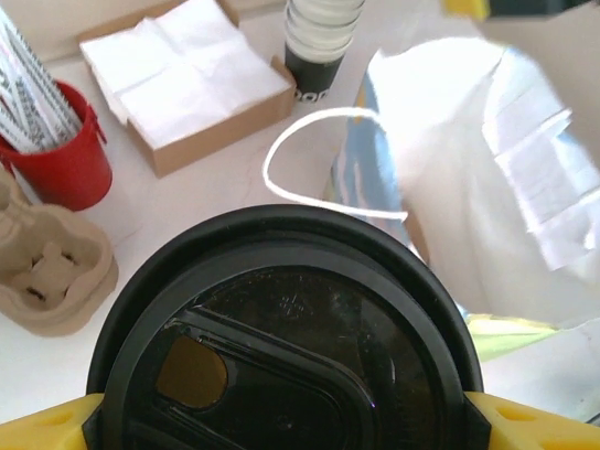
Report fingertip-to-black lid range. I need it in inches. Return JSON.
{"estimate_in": 0.6}
